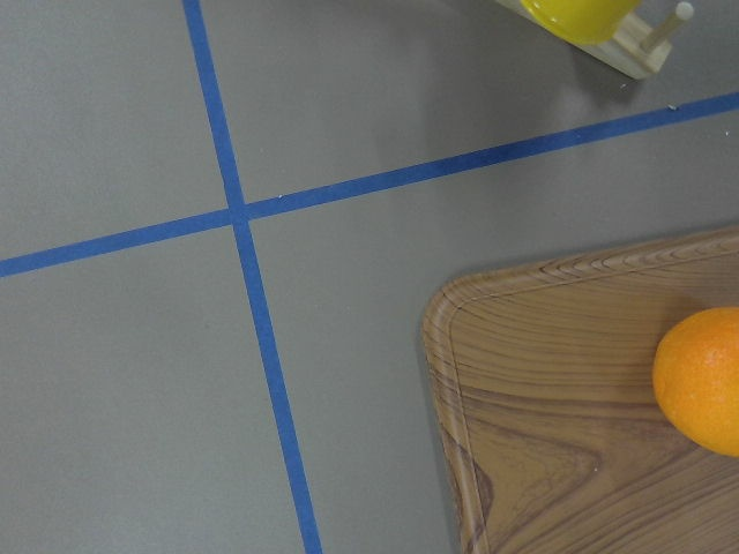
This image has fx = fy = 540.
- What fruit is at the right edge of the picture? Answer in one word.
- Orange
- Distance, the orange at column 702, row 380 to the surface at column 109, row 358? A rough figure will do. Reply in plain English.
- Around 326 mm.
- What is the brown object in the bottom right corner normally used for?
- It is a tray, normally used for carrying or serving food and drinks.
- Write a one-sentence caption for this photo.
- An orange sits on a wood-grain tray on a grey surface marked with crossing lines of blue tape.
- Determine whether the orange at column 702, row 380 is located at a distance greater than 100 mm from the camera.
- Yes
